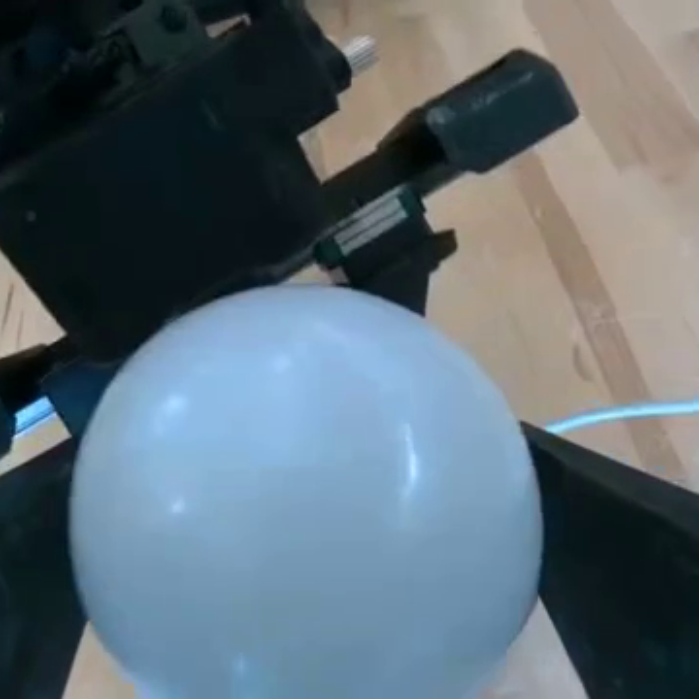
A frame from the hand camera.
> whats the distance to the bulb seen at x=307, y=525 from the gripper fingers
1.5 in
